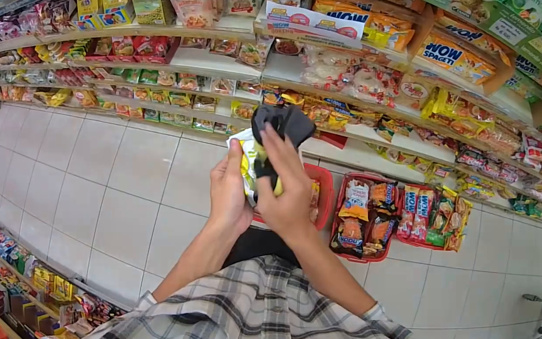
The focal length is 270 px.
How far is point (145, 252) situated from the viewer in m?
1.21

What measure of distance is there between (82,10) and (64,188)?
3.662ft

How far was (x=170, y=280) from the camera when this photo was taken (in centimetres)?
33.8

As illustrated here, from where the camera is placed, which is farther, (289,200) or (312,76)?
(312,76)

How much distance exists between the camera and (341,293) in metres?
0.35

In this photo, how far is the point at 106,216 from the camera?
123.3 centimetres

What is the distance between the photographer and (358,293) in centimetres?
35.6

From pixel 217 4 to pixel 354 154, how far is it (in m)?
0.86

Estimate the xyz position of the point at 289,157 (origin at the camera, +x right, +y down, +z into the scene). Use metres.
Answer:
(0.024, -0.016, 0.359)

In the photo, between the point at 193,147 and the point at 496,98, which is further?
the point at 193,147

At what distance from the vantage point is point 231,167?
1.164ft

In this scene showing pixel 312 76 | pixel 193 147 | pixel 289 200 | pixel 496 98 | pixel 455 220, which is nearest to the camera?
pixel 289 200

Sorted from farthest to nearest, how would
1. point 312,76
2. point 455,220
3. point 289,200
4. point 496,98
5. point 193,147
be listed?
1. point 193,147
2. point 455,220
3. point 312,76
4. point 496,98
5. point 289,200

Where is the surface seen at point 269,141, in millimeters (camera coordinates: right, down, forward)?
(-2, -36, 351)

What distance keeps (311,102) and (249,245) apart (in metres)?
0.63

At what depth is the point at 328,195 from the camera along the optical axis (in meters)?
1.15

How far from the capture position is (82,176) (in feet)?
4.21

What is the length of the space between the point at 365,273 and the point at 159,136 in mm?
1272

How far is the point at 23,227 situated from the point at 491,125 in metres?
2.36

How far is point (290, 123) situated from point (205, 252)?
8.97 inches

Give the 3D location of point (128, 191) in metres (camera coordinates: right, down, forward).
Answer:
(-0.744, 0.112, 1.269)

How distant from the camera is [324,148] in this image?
1271 millimetres

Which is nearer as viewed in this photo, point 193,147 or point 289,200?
point 289,200
